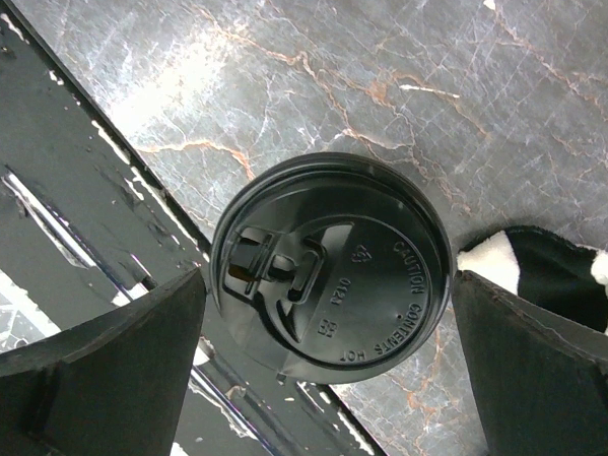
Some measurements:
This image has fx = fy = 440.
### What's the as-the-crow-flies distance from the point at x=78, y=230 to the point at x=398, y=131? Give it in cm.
20.4

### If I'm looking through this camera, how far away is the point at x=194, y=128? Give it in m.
0.258

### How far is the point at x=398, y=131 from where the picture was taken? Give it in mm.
249

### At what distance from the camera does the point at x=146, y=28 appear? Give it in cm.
24.3

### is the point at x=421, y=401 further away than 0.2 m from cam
Yes

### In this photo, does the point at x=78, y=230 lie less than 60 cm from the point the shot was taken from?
Yes

